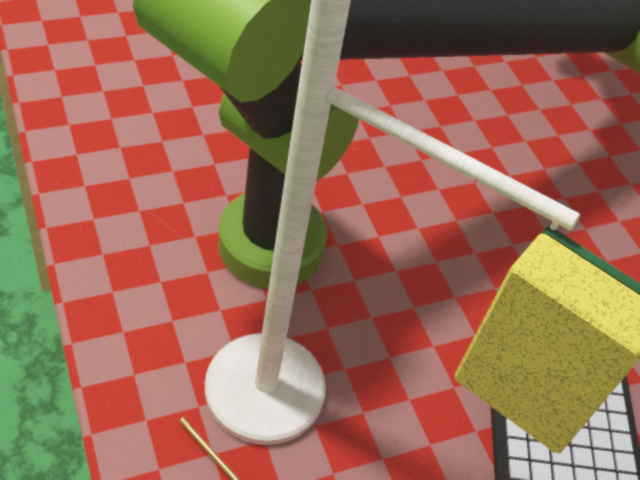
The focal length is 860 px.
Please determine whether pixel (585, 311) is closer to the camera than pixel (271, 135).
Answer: Yes.
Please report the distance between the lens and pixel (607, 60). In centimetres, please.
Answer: 112.0 centimeters.
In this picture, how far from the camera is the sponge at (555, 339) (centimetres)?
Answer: 42.2 centimeters.
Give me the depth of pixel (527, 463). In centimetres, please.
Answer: 72.3 centimeters.
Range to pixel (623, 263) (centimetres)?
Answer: 90.1 centimeters.
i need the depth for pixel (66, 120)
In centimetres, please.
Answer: 92.3 centimeters.
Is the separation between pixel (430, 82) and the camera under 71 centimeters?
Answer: No.
